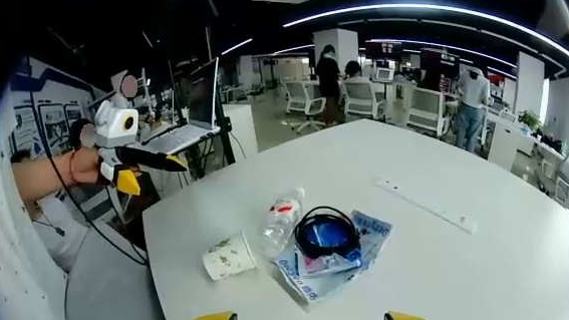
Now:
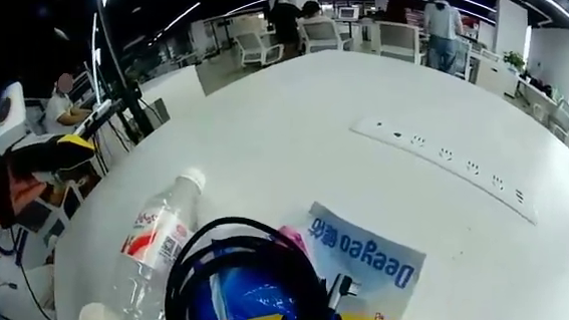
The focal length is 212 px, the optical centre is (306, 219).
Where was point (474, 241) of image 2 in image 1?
[422, 233]
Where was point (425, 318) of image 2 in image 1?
[394, 253]
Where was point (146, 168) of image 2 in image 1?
[248, 181]
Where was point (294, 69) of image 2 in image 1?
[341, 136]
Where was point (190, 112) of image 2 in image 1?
[271, 153]
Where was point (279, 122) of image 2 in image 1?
[335, 174]
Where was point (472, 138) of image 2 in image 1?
[441, 191]
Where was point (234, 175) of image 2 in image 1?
[314, 196]
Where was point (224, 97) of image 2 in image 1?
[295, 149]
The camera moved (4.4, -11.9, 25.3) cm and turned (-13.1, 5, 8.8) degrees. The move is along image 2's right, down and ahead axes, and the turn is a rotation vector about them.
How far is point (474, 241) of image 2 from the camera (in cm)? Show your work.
Match in image 1: (422, 233)
Lens distortion: too large to triangulate
Depth by eye ~ 15.3 cm
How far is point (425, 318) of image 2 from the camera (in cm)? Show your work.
Match in image 1: (394, 253)
Lens distortion: too large to triangulate
Depth by eye ~ 12.5 cm
